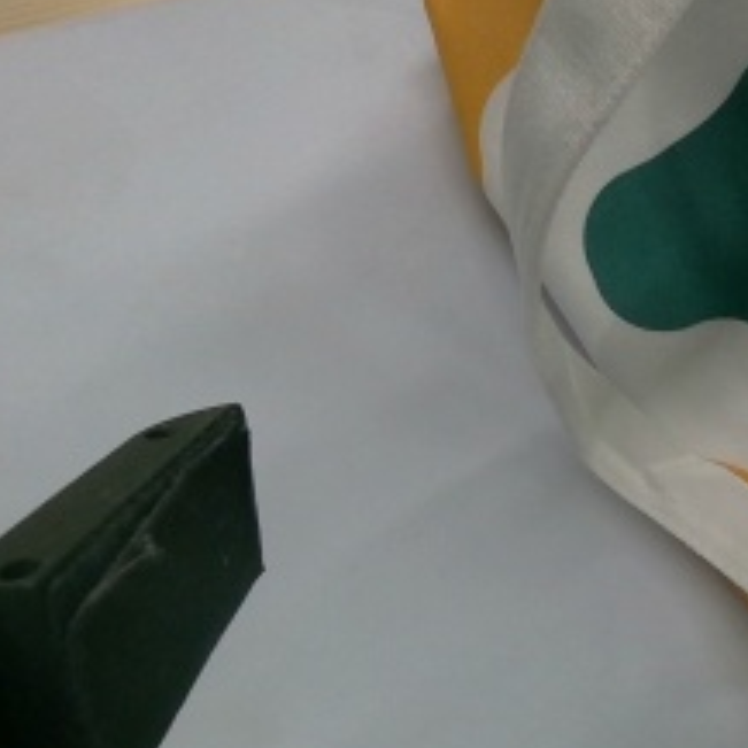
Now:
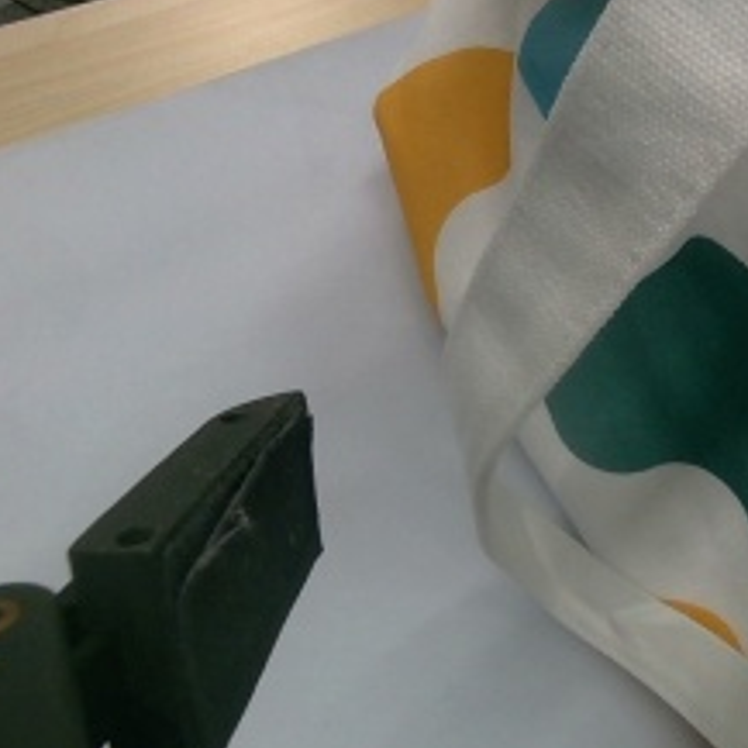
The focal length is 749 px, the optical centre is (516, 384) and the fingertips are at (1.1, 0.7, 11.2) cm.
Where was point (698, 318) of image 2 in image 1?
out of view
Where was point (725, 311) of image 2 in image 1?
out of view
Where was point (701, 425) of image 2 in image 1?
[747, 274]
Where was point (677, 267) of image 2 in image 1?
[733, 105]
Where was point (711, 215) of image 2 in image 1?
out of view
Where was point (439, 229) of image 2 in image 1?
[485, 103]
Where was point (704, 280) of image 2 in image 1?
out of view
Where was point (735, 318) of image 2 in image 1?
out of view
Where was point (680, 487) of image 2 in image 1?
[722, 344]
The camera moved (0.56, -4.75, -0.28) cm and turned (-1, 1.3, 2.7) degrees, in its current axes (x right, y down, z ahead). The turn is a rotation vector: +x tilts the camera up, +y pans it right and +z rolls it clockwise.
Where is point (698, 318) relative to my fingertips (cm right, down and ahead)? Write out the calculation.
In image 1: out of view, so can't triangulate
Depth by eye ≈ 19.6 cm
Right of the camera = (x - centre x) × depth / focal length = (698 - 516) × 19.6 / 749 = 4.8 cm
Down from the camera = (y - centre y) × depth / focal length = (318 - 384) × 19.6 / 749 = -1.7 cm
From the fingertips = (right, down, depth) - fingertips = (4.8, -1.7, 19.6) - (1.1, 0.7, 11.2) = (3.7, -2.4, 8.4) cm
Between the fingers? no
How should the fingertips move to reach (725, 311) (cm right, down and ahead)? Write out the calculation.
In image 1: out of view, so can't triangulate
Depth by eye ≈ 18.4 cm
Right of the camera = (x - centre x) × depth / focal length = (725 - 516) × 18.4 / 749 = 5.1 cm
Down from the camera = (y - centre y) × depth / focal length = (311 - 384) × 18.4 / 749 = -1.8 cm
From the fingertips = (right, down, depth) - fingertips = (5.1, -1.8, 18.4) - (1.1, 0.7, 11.2) = (4.0, -2.5, 7.2) cm
Between the fingers? no
